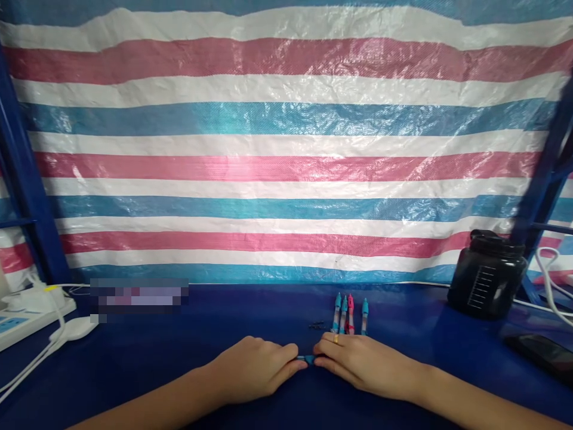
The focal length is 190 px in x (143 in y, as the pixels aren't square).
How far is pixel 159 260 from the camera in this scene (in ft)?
1.882

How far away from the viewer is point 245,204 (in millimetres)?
494

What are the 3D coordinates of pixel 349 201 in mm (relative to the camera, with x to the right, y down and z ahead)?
(164, -46, 492)

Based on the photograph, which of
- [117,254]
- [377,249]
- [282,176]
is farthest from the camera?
[117,254]

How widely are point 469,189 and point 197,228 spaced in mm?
702

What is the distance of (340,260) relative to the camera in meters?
0.529

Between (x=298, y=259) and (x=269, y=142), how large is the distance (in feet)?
1.352

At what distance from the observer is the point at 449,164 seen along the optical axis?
44.3 cm

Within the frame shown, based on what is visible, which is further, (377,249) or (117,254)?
(117,254)

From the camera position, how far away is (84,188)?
495 mm

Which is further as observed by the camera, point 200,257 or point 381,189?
point 200,257

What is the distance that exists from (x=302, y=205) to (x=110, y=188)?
0.507 m

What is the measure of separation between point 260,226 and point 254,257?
0.424ft

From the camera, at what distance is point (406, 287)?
0.533 m

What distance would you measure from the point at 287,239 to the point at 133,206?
1.430ft

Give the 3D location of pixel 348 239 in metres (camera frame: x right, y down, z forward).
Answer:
(0.171, 0.088, 0.527)

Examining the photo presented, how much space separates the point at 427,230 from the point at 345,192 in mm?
241

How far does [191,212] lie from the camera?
530mm

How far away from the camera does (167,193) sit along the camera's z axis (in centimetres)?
50.6

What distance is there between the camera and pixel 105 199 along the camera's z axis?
1.679ft

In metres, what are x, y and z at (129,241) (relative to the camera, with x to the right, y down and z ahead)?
(-0.455, 0.102, 0.560)

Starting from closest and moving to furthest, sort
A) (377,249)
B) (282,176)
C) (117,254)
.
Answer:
(282,176), (377,249), (117,254)
